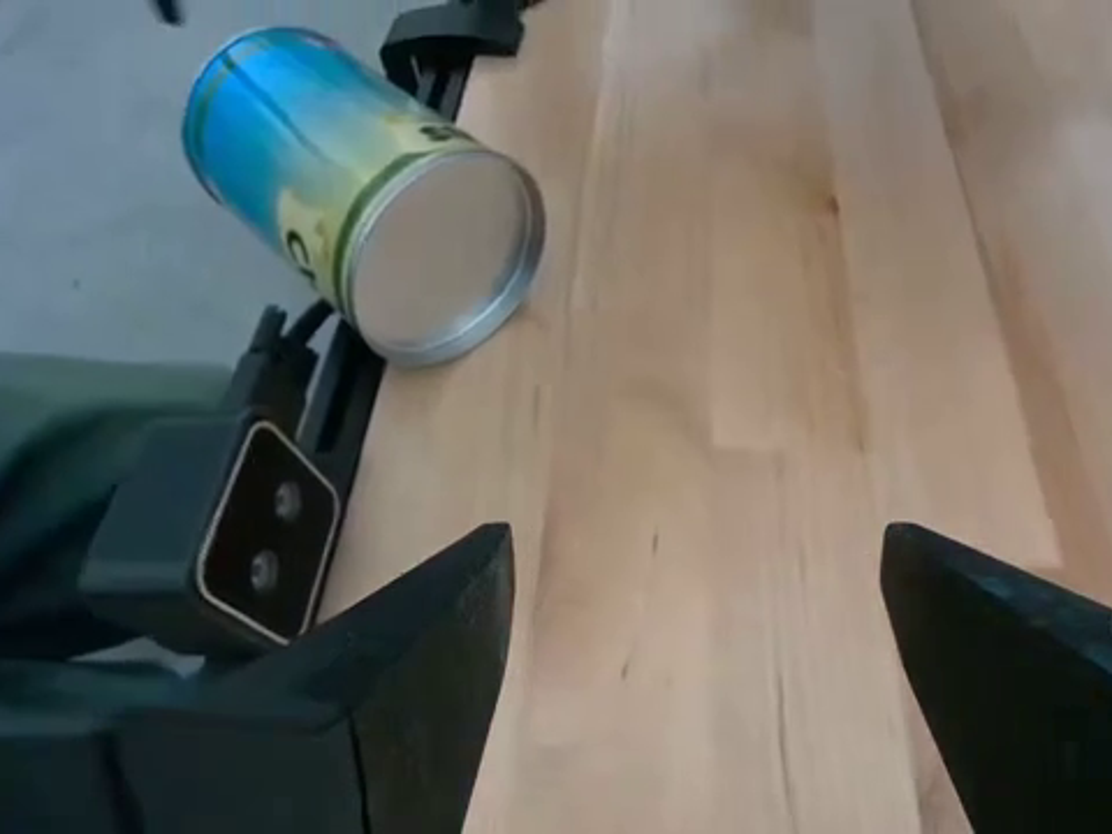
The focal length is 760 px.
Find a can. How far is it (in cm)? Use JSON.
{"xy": [399, 211], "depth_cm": 19.8}
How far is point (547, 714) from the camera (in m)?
0.18
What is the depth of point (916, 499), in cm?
20.8
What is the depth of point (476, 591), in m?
0.09
